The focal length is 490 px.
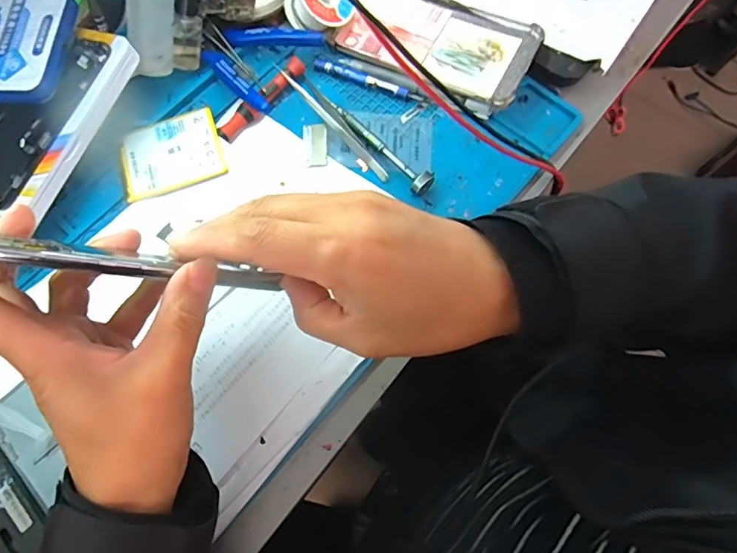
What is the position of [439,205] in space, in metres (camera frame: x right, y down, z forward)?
(0.053, -0.056, 0.394)

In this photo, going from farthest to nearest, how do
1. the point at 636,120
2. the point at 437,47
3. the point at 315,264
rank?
the point at 636,120, the point at 437,47, the point at 315,264

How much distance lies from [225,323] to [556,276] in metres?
0.22

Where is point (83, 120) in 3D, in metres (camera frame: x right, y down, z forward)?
(-0.206, -0.113, 0.326)

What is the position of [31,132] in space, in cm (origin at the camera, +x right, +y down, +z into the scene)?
(-23.5, -10.0, 31.1)

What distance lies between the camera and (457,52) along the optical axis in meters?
0.42

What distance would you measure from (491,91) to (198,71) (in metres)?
0.25

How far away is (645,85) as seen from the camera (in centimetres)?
140.3

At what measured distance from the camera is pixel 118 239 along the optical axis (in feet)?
0.84

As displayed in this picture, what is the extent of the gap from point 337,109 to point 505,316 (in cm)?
24.7

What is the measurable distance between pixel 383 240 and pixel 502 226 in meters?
0.08

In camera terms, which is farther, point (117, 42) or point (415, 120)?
point (415, 120)

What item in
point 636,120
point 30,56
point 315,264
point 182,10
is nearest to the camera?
point 315,264

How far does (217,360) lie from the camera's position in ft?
1.11

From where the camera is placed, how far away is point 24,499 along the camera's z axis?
0.939 ft

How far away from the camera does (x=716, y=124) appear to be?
4.573ft

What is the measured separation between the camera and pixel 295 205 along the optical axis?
0.714 ft

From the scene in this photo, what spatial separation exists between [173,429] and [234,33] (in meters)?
0.33

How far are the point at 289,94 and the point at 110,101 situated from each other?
0.471ft

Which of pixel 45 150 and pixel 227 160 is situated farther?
pixel 227 160

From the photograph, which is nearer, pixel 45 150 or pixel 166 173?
pixel 45 150

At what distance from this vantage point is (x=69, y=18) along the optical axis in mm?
330

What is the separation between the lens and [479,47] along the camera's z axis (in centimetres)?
41.6
